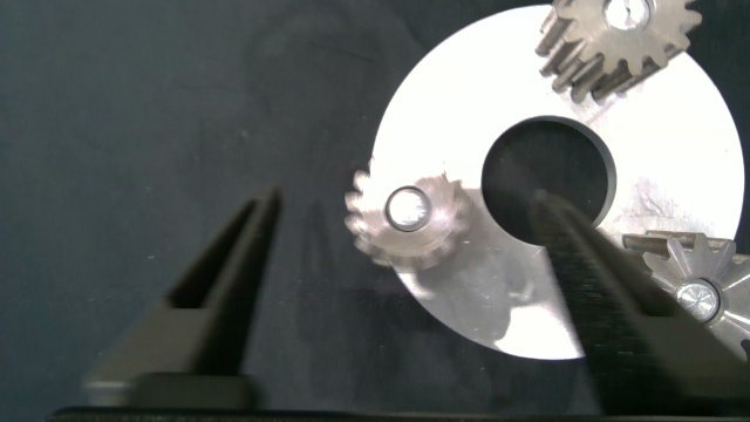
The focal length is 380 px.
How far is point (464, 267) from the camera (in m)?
0.154
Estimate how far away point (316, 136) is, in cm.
16.9
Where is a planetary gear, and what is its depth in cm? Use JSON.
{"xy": [407, 222], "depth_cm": 13.5}
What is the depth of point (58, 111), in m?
0.183
